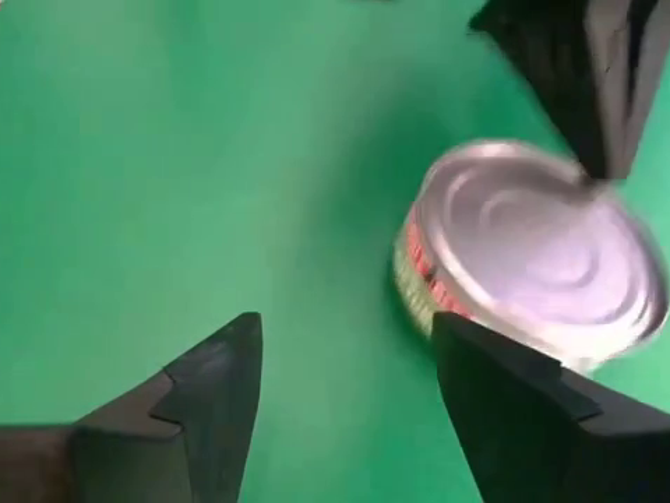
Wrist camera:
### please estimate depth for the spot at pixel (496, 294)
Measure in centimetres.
16.1 cm

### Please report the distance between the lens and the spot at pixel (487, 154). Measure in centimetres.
18.8 cm

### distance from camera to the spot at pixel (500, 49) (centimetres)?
18.4 cm

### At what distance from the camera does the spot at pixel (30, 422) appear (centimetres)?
13.5 cm

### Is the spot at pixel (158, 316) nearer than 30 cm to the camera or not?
Yes

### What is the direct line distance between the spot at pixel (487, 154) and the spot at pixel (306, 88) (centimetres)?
9.8 cm

